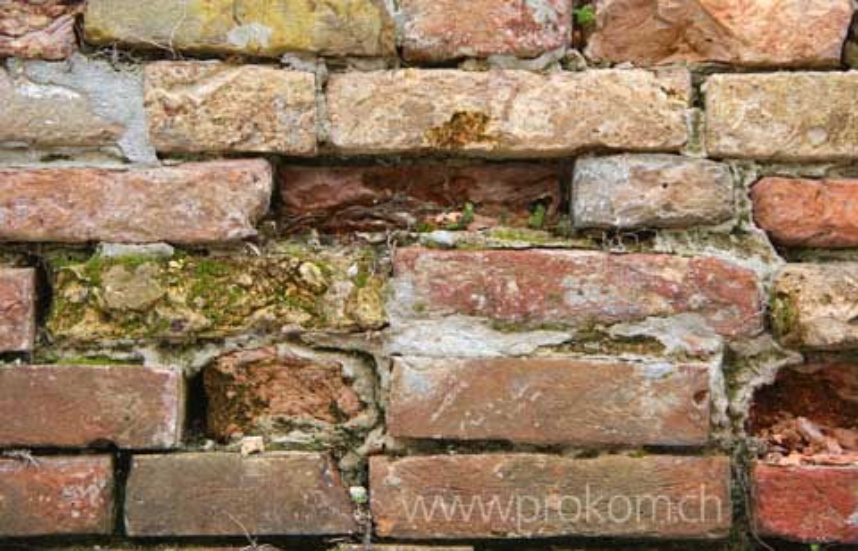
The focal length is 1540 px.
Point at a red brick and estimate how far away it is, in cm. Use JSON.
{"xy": [574, 287], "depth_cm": 109.5}
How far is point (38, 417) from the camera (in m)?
1.085
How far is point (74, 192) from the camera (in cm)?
109.7
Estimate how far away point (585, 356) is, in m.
1.093
